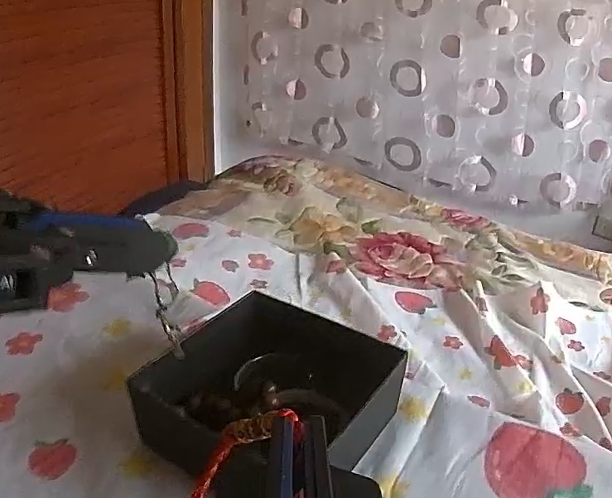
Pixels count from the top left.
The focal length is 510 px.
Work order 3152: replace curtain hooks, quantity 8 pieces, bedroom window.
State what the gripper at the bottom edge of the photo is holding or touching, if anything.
A red and gold braided cord
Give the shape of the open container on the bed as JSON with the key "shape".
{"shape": "square"}
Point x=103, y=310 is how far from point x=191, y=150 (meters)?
About 1.060 m.
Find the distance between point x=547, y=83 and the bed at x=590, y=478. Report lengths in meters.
The distance is about 1.769 m.
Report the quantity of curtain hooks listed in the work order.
The work order lists 8 pieces.
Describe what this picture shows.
A robot gripper holds a red cord over an open black box of jewellery-like items on a bed with strawberry-print and floral covers, while another dark gripper arm holds a chain at the left.
